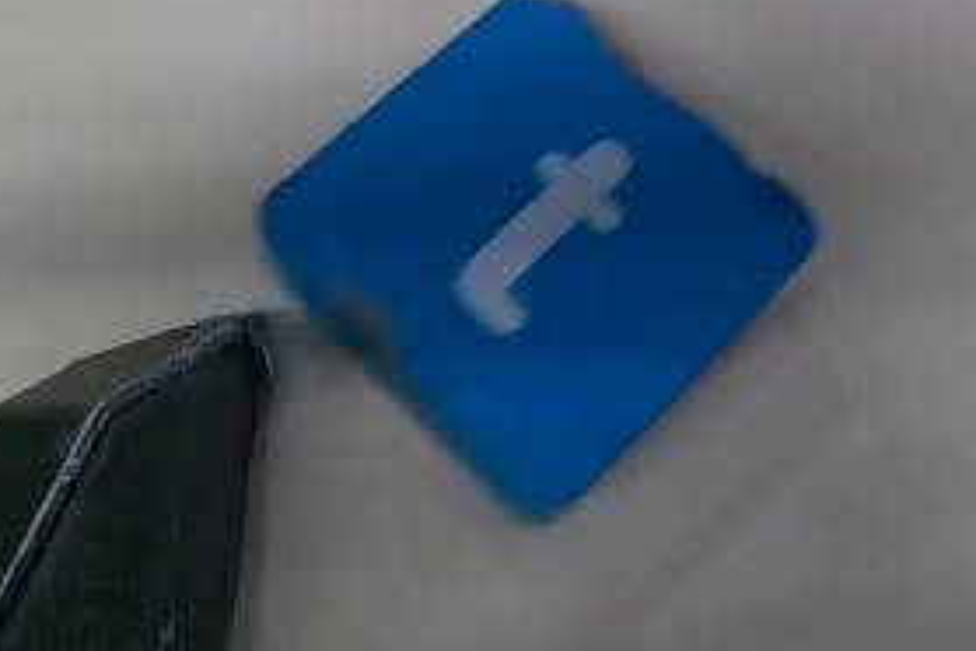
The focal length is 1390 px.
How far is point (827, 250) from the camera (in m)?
0.111
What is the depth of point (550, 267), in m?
0.099
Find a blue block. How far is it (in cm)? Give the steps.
Pixel: (529, 236)
Edge pixels: (389, 96), (686, 382)
Size in the image = √((686 - 389)² + (382 - 96)²) = 412 px
Actual size ≈ 3.0 cm
Depth = focal length · actual size / size in the image = 1390 · 3.0 / 412 = 10.1 cm
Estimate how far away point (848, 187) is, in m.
0.113
